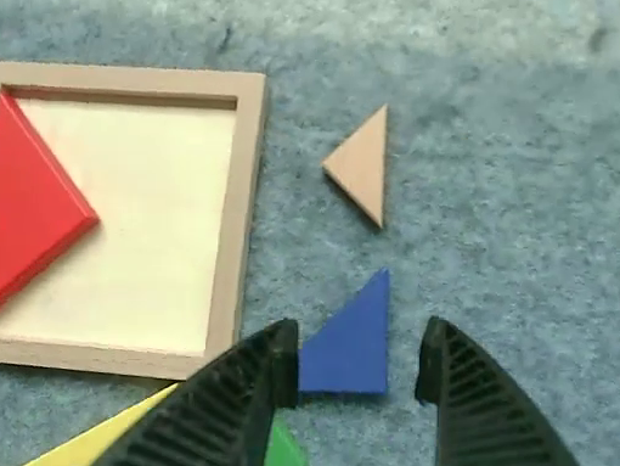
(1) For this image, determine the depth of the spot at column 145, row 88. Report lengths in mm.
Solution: 222 mm
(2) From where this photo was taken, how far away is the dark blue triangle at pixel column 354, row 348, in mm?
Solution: 197 mm
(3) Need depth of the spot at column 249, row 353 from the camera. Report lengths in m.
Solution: 0.112 m
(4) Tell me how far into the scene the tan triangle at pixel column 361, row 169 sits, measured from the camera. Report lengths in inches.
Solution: 8.1 in
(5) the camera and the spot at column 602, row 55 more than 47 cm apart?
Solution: no
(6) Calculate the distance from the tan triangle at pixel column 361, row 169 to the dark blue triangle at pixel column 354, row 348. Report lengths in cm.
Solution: 6.6 cm
